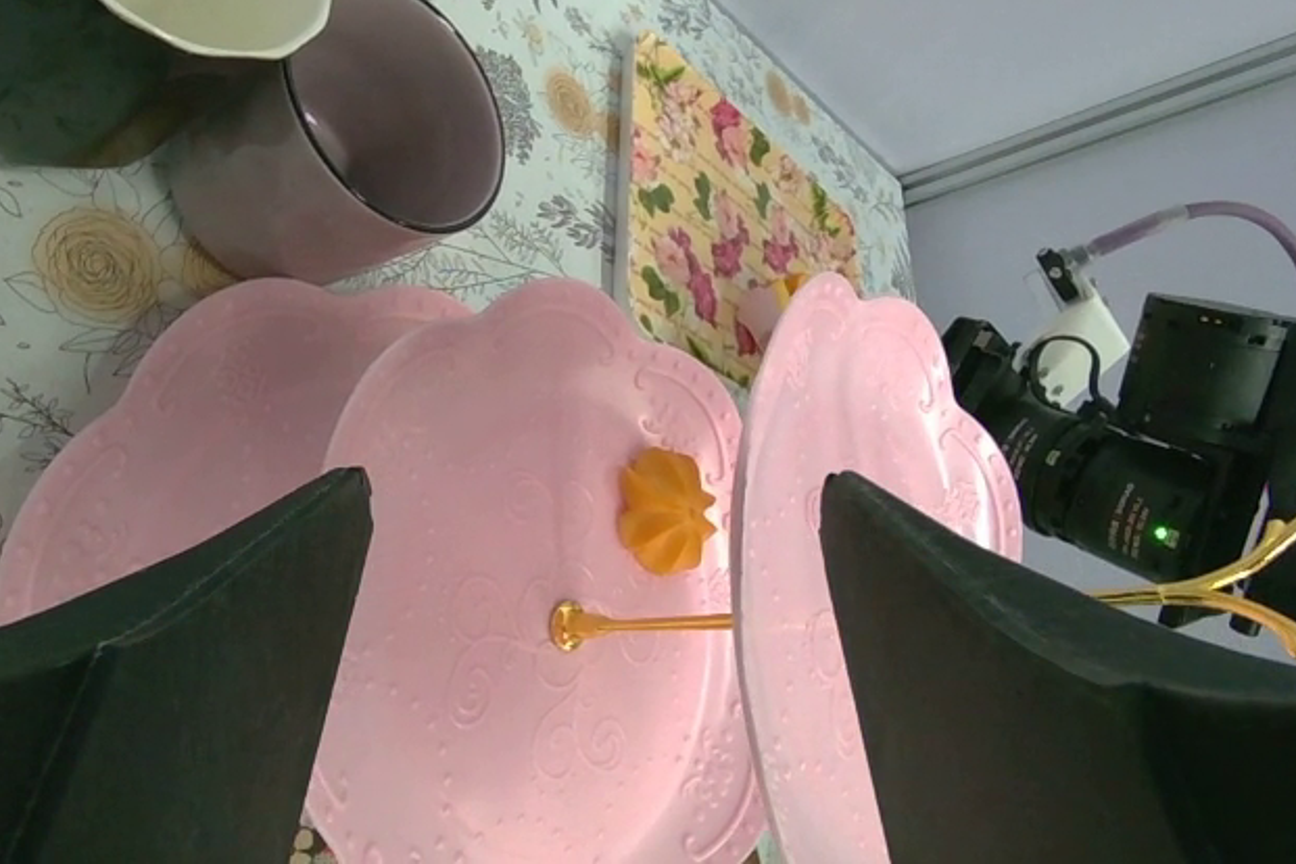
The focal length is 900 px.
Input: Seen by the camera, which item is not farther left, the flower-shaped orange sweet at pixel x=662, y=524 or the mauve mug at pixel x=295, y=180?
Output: The flower-shaped orange sweet.
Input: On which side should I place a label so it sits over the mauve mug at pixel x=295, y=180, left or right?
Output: Left.
